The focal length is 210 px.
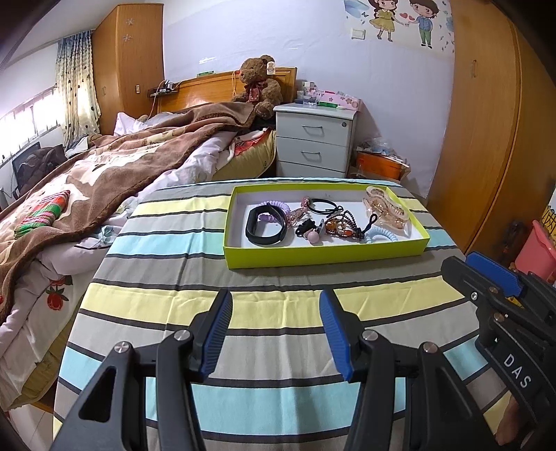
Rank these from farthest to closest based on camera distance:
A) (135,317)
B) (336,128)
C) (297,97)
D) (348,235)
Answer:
(297,97) → (336,128) → (348,235) → (135,317)

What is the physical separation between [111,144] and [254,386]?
1.700 metres

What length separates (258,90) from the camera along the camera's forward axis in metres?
1.035

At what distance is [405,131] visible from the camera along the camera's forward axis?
1102mm

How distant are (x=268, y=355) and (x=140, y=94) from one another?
2371 millimetres

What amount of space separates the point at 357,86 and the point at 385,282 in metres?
1.404

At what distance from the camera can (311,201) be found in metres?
0.354

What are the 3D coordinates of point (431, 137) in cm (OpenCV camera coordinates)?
(104.9, -67.9, 103.1)

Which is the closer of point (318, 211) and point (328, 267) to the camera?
point (328, 267)

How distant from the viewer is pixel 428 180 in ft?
3.960

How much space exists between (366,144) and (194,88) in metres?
1.509

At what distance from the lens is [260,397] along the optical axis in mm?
143

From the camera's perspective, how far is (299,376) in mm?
157

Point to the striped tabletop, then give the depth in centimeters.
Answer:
(278,273), 24.8 centimeters

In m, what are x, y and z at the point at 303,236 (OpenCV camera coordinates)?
(0.040, -0.003, 0.292)

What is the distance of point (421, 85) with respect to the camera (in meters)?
0.862

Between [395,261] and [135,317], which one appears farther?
[395,261]

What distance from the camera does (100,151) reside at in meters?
1.080
